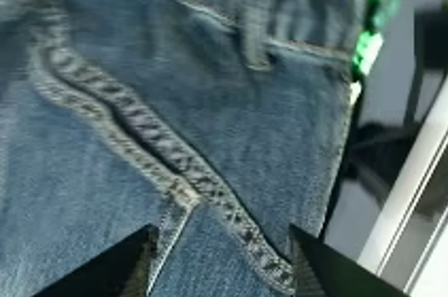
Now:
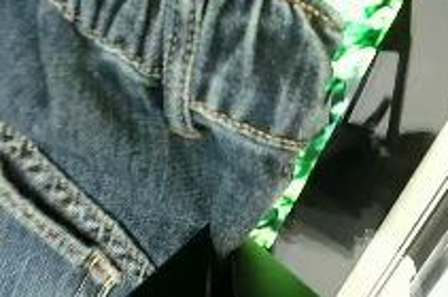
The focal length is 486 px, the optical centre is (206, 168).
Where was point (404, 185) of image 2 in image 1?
[429, 108]
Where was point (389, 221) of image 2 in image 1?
[420, 141]
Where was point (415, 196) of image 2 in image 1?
[439, 116]
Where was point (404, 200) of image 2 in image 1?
[431, 121]
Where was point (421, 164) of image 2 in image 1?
[442, 88]
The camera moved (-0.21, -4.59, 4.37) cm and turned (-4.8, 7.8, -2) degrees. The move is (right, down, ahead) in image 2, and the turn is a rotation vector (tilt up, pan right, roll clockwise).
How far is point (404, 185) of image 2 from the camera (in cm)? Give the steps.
Same point in image 1: (429, 108)
Lens distortion: small
Corrected for the turn = (429, 108) rotated by (4.8, -7.8, 2) degrees = (358, 77)
Shift in y = 77 − 185 = -108 px
Pixels from centre = 77 − 168 = -91 px
Depth = (focal length × move down − pixels from centre × move ahead) / shift = (486 × (-4.59) − (-91) × 4.37) / (-108) = (-2230.74 − (-397.67)) / (-108) = -1833.07 / (-108) = 17.0 cm
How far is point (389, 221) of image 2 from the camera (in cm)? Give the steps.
Same point in image 1: (420, 141)
Lens distortion: small
Corrected for the turn = (420, 141) rotated by (4.8, -7.8, 2) degrees = (348, 108)
Shift in y = 108 − 221 = -113 px
Pixels from centre = 108 − 168 = -60 px
Depth = (focal length × move down − pixels from centre × move ahead) / shift = (486 × (-4.59) − (-60) × 4.37) / (-113) = (-2230.74 − (-262.2)) / (-113) = -1968.54 / (-113) = 17.4 cm
